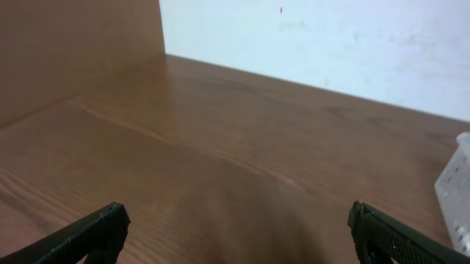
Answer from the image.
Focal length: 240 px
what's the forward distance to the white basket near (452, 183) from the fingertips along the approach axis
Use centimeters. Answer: 17.4cm
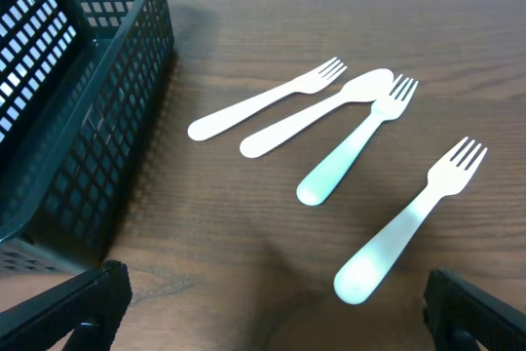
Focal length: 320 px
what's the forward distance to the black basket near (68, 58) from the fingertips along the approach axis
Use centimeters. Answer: 27.0cm
